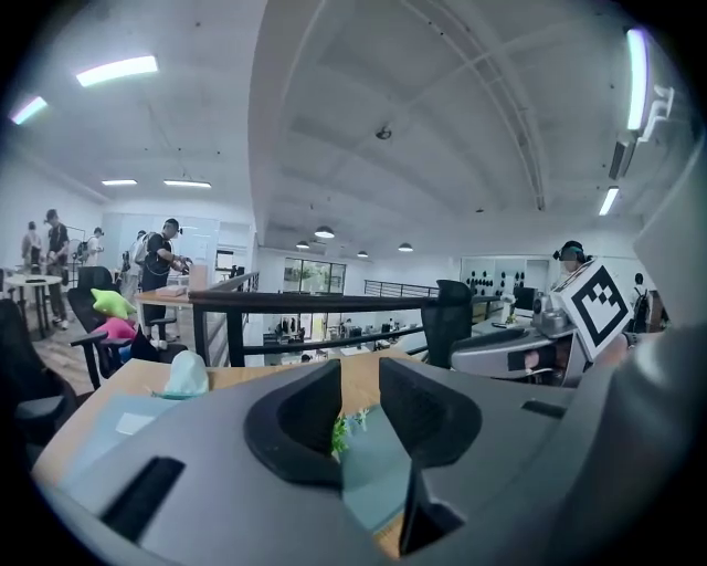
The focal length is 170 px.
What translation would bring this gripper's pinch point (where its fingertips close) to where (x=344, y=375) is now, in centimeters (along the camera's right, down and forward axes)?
(-5.4, 30.5, 46.4)

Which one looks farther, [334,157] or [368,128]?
[334,157]

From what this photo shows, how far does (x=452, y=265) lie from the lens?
18.644 ft

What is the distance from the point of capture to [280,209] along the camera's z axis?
16.952 ft

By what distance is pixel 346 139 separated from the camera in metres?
2.499

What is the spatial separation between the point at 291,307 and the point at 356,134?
10.337 ft

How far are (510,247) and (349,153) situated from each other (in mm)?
5405

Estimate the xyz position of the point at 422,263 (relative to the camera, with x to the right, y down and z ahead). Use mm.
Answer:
(2619, -644, 6341)

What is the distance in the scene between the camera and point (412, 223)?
6.028 meters

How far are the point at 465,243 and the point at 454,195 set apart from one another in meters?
1.942

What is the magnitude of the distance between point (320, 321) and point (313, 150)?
6290 millimetres

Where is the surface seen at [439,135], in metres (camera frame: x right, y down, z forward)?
(1.399, -2.451, 2.126)

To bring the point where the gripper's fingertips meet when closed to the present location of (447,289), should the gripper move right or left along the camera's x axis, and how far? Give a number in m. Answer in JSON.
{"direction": "right", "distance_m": 0.602}

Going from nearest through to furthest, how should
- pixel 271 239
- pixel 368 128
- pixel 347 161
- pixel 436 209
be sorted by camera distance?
pixel 368 128, pixel 347 161, pixel 436 209, pixel 271 239

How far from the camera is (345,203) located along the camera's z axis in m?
4.932

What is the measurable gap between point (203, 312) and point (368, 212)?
5.599m

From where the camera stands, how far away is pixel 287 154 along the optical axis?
9.194ft

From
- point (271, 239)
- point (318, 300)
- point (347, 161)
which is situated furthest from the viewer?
point (271, 239)

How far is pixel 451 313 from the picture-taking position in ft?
3.401

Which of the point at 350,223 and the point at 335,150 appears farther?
the point at 350,223

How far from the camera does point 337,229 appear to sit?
6814 millimetres

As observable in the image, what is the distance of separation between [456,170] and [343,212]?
144.89 inches

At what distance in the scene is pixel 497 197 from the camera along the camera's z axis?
3.519 metres

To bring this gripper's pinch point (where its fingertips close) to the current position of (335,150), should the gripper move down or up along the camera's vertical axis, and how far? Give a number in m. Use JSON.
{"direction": "up", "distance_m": 2.593}

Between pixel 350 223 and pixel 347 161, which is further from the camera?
pixel 350 223

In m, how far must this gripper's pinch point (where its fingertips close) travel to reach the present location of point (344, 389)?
0.489

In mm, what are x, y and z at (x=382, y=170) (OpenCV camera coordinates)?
(591, -2457, 3343)
